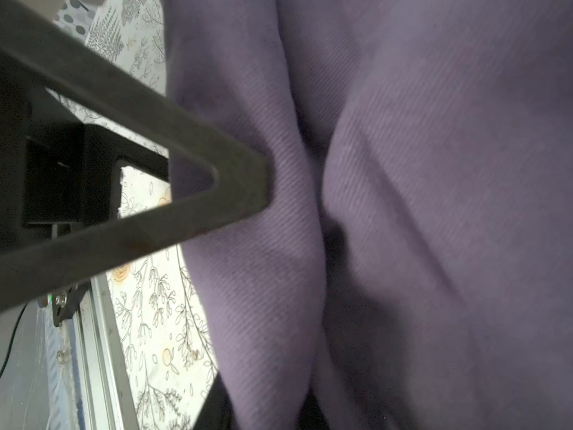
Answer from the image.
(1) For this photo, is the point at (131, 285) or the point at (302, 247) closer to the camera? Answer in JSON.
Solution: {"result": "point at (302, 247)"}
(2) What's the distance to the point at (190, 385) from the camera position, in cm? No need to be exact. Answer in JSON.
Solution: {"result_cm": 15}
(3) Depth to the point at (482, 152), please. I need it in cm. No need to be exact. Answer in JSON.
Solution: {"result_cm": 7}
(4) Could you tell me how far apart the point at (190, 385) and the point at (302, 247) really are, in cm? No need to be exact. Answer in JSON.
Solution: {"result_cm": 12}
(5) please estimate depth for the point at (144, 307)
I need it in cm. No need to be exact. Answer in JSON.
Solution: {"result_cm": 18}
